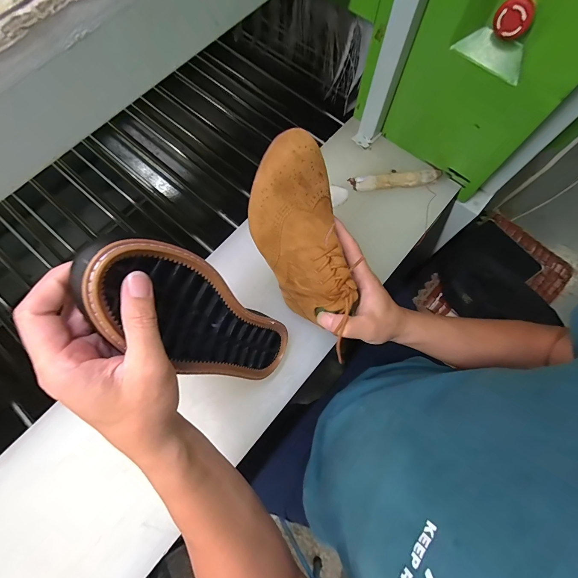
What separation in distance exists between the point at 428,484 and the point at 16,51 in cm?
43.5

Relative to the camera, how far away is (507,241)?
72.5 cm

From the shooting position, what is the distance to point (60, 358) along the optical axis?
19.5 centimetres

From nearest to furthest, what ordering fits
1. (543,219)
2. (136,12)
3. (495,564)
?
(495,564) < (136,12) < (543,219)

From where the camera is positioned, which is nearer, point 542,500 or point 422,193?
point 542,500

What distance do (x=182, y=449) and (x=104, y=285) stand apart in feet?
0.464

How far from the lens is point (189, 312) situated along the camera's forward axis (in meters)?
0.282

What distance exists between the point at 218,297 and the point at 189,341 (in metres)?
0.050

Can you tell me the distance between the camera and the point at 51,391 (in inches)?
7.73

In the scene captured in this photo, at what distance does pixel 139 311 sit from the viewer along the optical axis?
0.717 feet

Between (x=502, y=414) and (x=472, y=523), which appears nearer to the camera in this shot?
(x=472, y=523)

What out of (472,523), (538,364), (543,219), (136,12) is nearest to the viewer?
(472,523)

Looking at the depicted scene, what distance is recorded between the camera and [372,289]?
36.2 cm

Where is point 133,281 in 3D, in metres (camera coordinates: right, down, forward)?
(-0.114, -0.006, 0.222)

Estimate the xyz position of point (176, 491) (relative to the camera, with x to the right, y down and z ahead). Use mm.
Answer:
(-90, 161, 243)

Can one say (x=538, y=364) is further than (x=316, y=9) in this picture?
No

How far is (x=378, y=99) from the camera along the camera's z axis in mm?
484

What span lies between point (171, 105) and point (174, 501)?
593 mm

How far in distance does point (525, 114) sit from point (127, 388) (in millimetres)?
555

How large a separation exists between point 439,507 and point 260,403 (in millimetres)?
247

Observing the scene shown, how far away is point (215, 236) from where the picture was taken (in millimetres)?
575

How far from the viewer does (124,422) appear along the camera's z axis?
0.213 meters

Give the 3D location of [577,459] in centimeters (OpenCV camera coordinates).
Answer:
(18.2, 10.8, 19.2)
